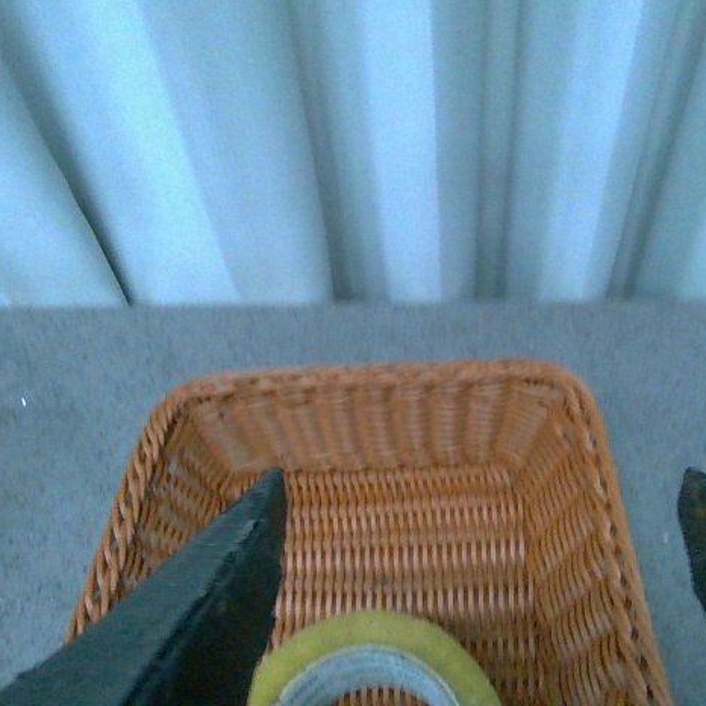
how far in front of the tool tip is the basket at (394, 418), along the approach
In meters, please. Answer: The gripper's remaining advance to be level with the basket at (394, 418) is 0.206 meters.
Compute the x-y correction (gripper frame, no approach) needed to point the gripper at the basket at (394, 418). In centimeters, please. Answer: In the end effector's frame, pointing the fingers straight at the basket at (394, 418) calls for a shift of 2.5 centimeters left and 13.9 centimeters down.
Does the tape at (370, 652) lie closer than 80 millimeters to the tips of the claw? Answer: no
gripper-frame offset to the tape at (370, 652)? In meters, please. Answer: In the tool frame, the offset from the fingertips to the tape at (370, 652) is 0.030 meters left, 0.161 meters down and 0.075 meters forward.
